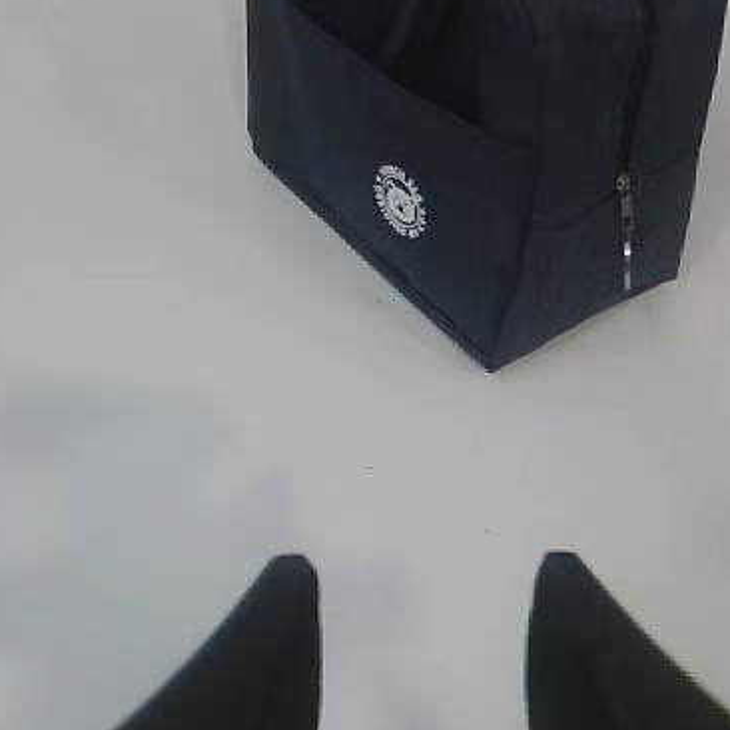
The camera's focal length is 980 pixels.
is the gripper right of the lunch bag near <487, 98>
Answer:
no
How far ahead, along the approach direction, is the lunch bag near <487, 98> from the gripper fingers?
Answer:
~26.5 centimetres
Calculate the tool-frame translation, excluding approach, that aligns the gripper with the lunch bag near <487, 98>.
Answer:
2.6 centimetres to the right, 3.6 centimetres up
